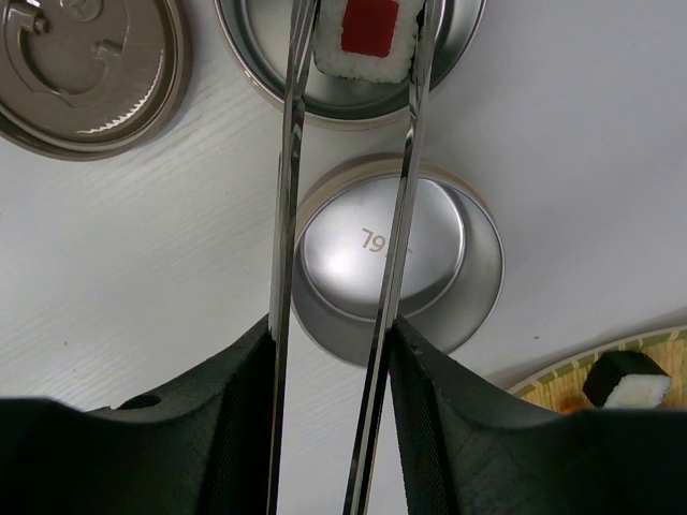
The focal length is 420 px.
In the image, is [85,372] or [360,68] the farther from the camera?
[85,372]

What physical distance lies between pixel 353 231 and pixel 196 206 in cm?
9.2

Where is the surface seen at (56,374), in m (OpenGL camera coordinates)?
(-0.193, -0.076, -0.279)

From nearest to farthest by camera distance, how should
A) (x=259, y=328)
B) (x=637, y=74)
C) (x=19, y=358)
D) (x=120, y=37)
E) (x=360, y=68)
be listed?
(x=259, y=328), (x=360, y=68), (x=120, y=37), (x=637, y=74), (x=19, y=358)

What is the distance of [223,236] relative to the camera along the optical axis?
250mm

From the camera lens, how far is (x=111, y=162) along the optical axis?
0.230 metres

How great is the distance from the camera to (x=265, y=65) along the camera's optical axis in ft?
0.653

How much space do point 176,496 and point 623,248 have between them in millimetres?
298

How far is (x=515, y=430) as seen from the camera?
4.4 centimetres

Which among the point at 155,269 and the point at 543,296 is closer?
the point at 155,269

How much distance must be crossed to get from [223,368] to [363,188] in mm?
163

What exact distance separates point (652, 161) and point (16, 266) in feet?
1.265

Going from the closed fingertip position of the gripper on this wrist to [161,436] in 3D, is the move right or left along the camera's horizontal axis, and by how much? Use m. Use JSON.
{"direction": "left", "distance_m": 0.016}

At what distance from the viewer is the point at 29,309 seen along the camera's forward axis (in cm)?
26.0

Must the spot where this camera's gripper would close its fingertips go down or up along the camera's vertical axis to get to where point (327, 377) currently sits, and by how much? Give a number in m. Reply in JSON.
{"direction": "down", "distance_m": 0.061}

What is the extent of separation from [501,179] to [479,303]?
7.6 centimetres

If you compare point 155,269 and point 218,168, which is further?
point 155,269

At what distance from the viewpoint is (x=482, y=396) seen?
79 millimetres

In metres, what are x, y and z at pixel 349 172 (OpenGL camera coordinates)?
(0.003, 0.042, -0.201)

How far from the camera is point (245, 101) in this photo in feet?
0.729

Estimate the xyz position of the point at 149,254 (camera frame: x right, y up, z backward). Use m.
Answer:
(-0.116, 0.004, -0.251)

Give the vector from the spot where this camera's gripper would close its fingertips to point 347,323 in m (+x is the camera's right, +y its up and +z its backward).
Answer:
(0.006, -0.018, -0.109)

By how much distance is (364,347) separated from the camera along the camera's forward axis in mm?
241

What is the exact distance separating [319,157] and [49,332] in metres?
0.205

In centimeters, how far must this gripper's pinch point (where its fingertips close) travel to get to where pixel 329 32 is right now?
10.7

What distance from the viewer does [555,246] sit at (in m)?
0.266

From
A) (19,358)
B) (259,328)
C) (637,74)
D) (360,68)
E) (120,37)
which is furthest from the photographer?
(19,358)
